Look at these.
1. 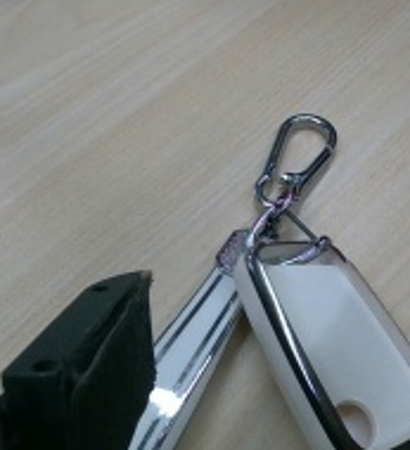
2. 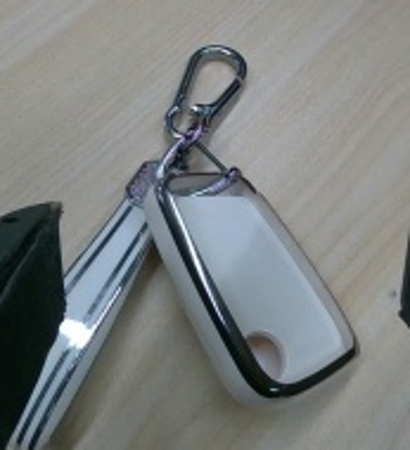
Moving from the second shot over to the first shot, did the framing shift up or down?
up
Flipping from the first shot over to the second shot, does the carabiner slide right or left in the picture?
left
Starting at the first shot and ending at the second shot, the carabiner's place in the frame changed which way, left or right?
left
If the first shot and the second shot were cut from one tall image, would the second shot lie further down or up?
down
